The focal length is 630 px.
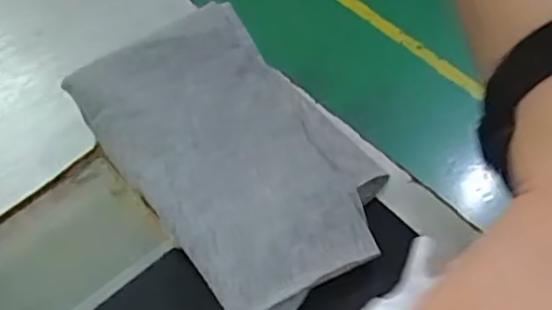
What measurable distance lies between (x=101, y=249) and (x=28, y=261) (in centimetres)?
2.9

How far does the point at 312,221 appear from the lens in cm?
22.9

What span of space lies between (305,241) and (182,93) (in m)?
0.08

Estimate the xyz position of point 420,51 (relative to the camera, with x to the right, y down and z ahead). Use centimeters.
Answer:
(34.1, -24.4, 148.0)

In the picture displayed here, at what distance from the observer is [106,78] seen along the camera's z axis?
10.48 inches

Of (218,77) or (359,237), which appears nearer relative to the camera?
(359,237)

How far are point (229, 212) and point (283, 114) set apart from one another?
5.2cm

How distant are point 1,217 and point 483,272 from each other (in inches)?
7.55

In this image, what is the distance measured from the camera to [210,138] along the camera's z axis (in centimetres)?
25.2

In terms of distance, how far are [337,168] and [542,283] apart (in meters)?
0.10

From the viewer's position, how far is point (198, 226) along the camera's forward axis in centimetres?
22.8

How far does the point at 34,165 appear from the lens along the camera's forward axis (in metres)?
0.27

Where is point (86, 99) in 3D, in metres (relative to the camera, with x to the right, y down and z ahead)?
(-0.079, -0.023, 0.263)

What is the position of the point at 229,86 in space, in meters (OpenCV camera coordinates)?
(-0.020, -0.029, 0.269)

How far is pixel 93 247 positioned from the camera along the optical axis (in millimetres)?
245

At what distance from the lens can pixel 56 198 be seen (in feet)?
0.86

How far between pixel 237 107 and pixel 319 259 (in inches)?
3.03

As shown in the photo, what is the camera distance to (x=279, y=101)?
267mm

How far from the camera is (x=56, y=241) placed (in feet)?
0.81

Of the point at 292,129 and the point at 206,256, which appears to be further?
the point at 292,129

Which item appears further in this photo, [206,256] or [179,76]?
[179,76]
